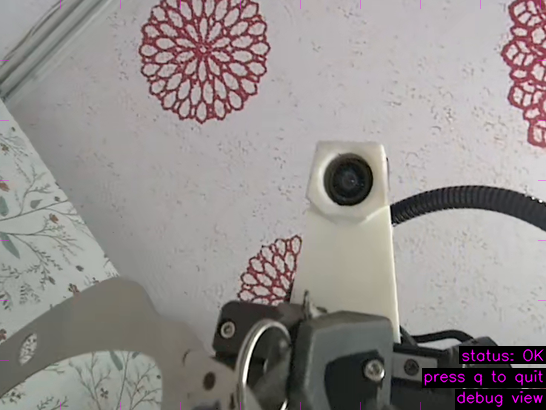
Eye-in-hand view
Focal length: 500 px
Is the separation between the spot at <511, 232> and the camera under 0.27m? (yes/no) No
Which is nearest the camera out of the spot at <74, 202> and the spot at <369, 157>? The spot at <369, 157>
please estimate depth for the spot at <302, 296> 0.222m
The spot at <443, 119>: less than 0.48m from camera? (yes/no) No
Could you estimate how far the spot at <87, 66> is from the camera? 0.789m
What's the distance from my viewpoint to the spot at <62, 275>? 0.623m
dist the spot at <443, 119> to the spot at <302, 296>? 0.532m
